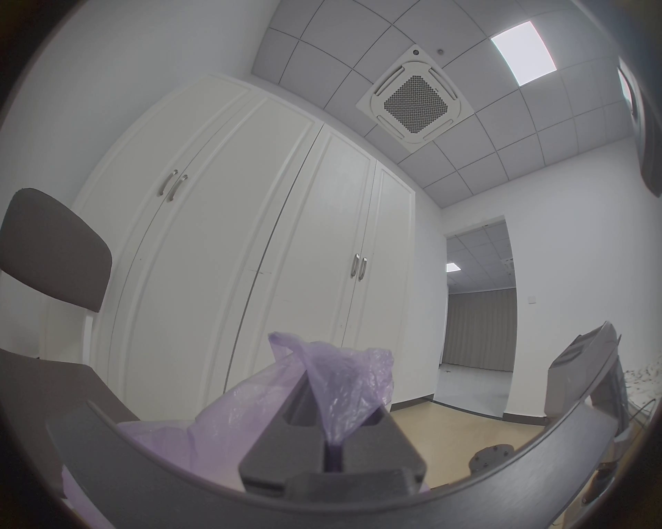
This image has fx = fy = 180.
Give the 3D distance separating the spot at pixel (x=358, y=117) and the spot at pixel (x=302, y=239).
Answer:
About 195 centimetres apart.
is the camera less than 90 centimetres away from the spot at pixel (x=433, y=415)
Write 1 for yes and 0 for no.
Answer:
0
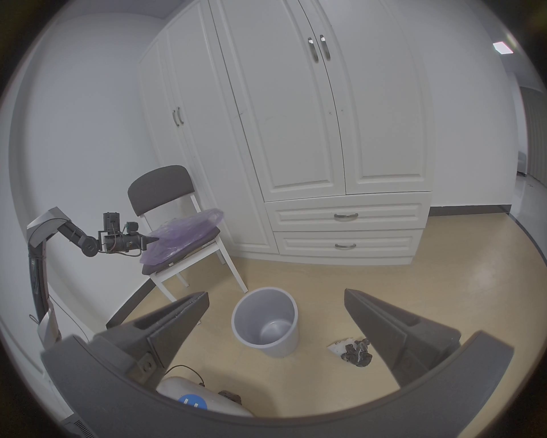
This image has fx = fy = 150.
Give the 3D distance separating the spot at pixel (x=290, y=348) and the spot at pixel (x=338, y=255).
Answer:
About 53 centimetres apart.
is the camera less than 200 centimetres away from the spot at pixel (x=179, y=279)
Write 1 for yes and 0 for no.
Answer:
1
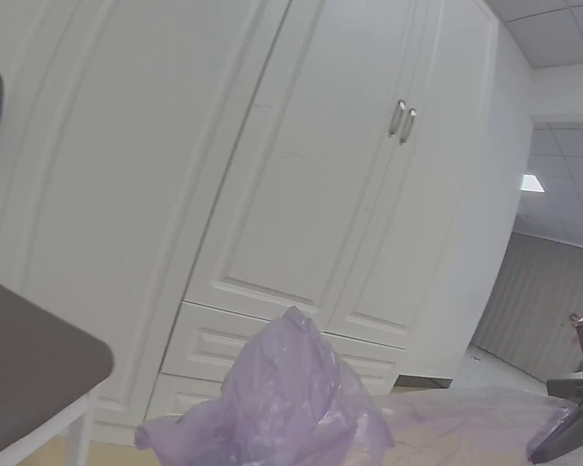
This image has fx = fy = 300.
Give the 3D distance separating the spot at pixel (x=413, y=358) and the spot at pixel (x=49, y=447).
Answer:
About 207 centimetres apart.
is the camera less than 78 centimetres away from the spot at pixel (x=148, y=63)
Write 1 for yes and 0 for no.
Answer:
1
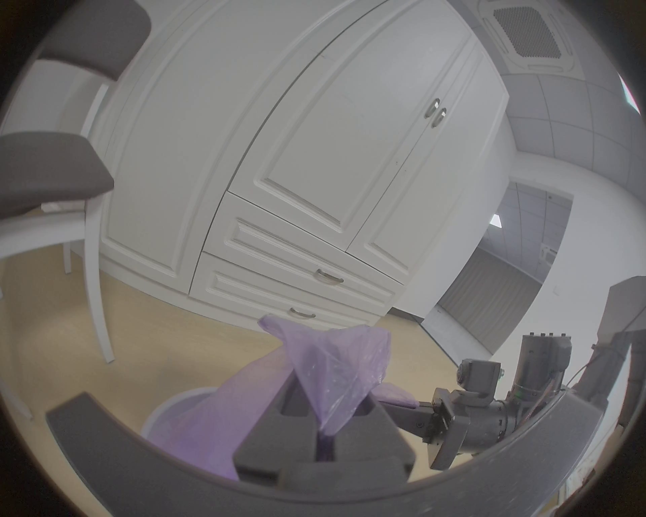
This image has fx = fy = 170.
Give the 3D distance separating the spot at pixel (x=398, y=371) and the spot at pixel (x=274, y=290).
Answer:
About 91 centimetres apart.
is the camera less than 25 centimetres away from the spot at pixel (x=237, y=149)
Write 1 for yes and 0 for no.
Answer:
0
